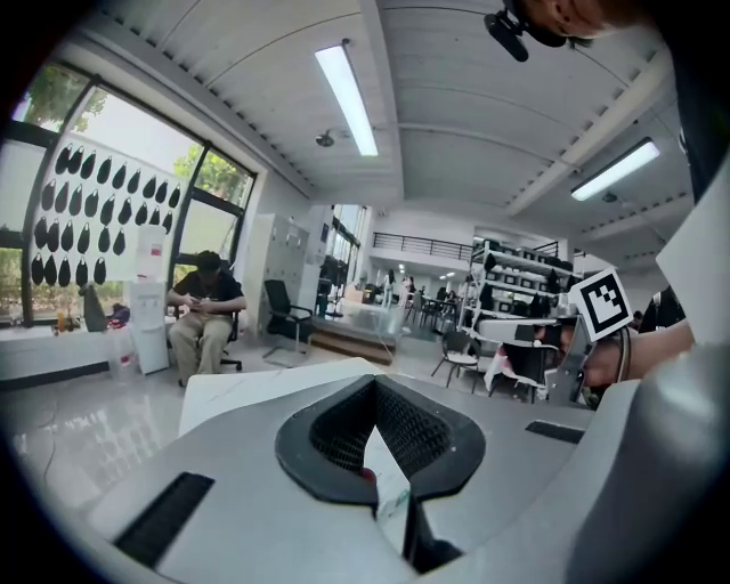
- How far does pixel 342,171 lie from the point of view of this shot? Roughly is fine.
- Roughly 251 cm.
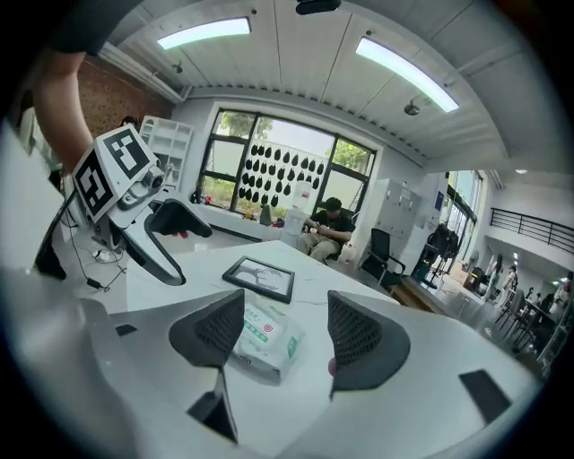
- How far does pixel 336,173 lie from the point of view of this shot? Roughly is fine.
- Roughly 265 cm.
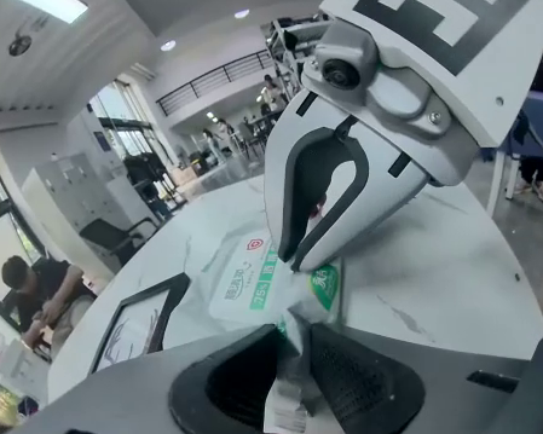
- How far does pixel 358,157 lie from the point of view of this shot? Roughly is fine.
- Roughly 9 cm.
